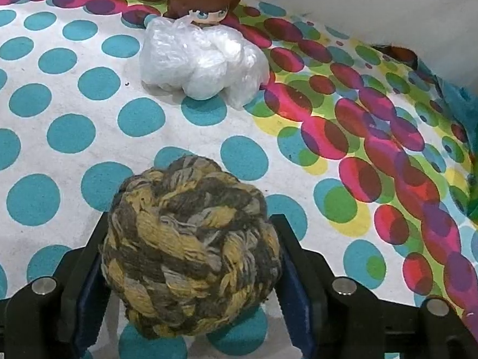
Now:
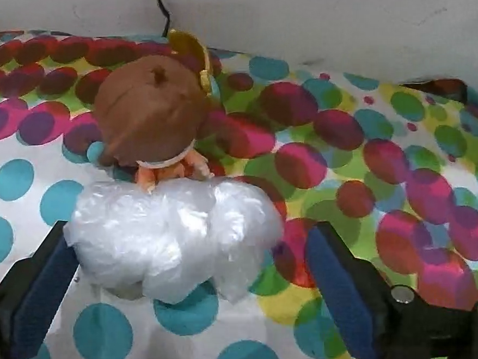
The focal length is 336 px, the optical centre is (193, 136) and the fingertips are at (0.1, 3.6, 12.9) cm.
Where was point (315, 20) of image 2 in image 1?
out of view
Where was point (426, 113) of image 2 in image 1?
[380, 62]
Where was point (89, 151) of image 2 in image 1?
[145, 19]
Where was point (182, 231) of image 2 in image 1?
[224, 49]
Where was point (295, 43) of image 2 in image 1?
out of view
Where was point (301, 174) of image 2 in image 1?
[287, 63]
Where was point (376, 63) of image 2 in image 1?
[349, 25]
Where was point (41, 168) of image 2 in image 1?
[104, 26]
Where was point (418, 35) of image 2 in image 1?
[383, 9]
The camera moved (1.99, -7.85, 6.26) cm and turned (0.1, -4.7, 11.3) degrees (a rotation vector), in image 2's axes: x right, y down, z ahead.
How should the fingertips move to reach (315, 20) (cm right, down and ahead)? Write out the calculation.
Same point in image 1: out of view, so can't triangulate
Estimated depth ~ 18.0 cm
Right of the camera ~ 7.2 cm
Down from the camera ~ -6.8 cm
Offset = (right, down, depth) - fingertips = (7.2, -6.8, 18.0) - (0.1, 3.6, 12.9) = (7.1, -10.4, 5.1) cm
Between the fingers? no
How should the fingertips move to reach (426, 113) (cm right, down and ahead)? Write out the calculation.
Same point in image 1: (380, 62)
Lens distortion: too large to triangulate
Estimated depth ~ 16.8 cm
Right of the camera ~ 14.1 cm
Down from the camera ~ -1.4 cm
Offset = (right, down, depth) - fingertips = (14.1, -1.4, 16.8) - (0.1, 3.6, 12.9) = (14.0, -5.0, 3.9) cm
Between the fingers? no
